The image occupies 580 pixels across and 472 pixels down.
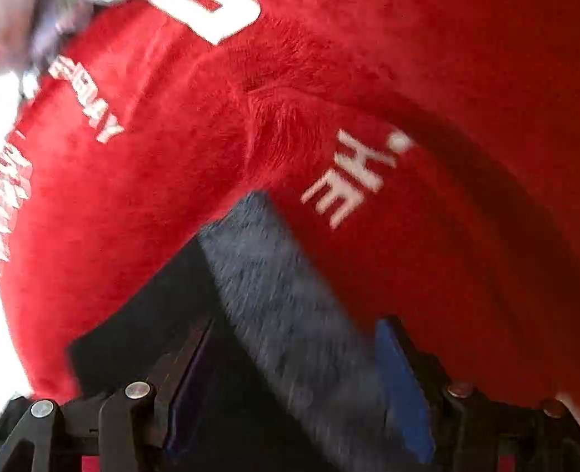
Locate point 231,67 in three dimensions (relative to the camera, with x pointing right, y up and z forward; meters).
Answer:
(-0.046, 0.132, 0.242)

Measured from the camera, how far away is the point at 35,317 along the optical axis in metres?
0.27

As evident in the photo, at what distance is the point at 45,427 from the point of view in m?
0.06

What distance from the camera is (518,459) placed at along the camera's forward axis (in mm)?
59

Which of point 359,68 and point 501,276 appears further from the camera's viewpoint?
point 359,68

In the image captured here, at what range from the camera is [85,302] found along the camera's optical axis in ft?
0.84

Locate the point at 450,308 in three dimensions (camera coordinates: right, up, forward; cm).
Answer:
(7.8, -3.5, 15.0)

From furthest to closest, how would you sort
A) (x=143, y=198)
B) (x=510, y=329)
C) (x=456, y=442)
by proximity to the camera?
(x=143, y=198), (x=510, y=329), (x=456, y=442)

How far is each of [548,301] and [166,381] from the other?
156mm

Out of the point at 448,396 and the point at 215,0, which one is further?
the point at 215,0

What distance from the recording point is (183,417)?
0.08 meters

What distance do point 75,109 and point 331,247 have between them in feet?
1.04

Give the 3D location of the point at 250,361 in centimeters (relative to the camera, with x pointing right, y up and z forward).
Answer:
(-1.9, -6.1, 15.9)

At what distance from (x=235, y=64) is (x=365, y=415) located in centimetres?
25.0

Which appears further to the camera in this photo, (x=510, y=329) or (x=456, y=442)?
(x=510, y=329)

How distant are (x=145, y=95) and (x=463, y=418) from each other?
0.32m

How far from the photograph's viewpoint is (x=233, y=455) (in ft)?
0.47

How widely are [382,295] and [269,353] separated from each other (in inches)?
2.49

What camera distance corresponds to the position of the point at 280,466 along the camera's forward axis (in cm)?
13.6

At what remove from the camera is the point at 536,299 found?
125mm

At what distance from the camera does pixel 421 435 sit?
7.1cm

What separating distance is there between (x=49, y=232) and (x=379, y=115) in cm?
31.9

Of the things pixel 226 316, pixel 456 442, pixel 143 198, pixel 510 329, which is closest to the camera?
pixel 456 442
